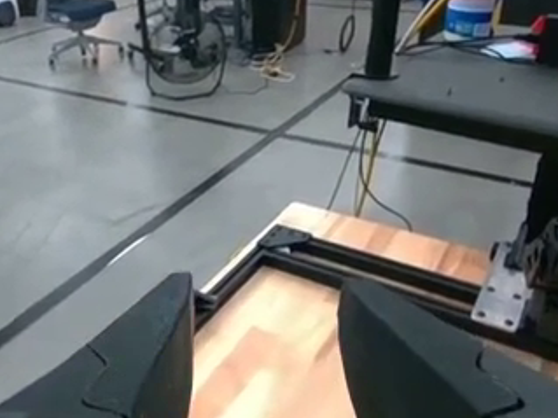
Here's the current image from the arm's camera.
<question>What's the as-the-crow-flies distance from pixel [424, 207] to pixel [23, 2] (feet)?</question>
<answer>16.3 feet</answer>
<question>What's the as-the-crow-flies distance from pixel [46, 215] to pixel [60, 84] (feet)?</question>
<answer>6.5 feet</answer>
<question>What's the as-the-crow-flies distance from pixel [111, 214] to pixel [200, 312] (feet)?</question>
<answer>6.5 feet</answer>
